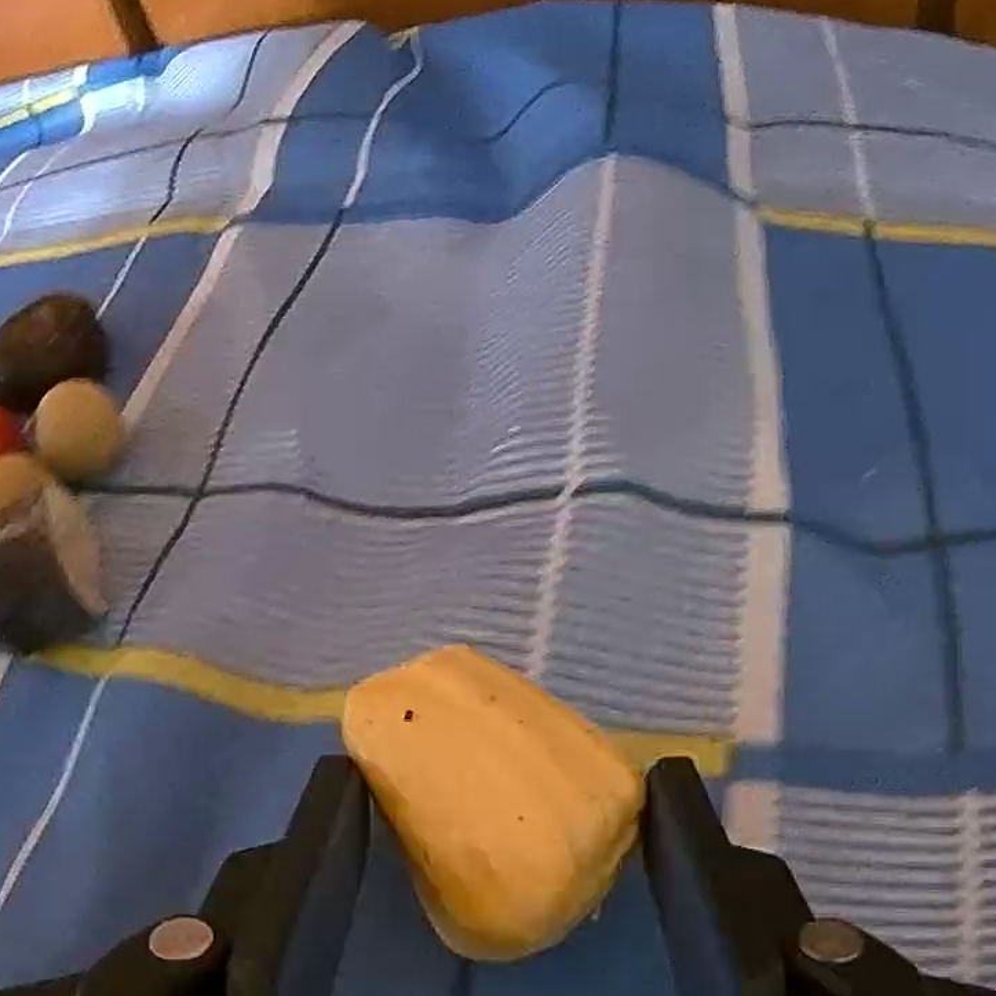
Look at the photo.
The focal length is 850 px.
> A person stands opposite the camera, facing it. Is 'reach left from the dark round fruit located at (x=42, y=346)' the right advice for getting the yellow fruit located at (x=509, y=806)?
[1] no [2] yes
[2]
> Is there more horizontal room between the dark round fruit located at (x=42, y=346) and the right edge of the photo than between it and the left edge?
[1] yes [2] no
[1]
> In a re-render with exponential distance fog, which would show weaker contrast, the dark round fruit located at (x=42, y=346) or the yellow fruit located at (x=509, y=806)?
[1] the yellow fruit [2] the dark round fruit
[2]
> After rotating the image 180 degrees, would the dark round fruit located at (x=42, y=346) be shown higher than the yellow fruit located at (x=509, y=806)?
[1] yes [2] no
[2]
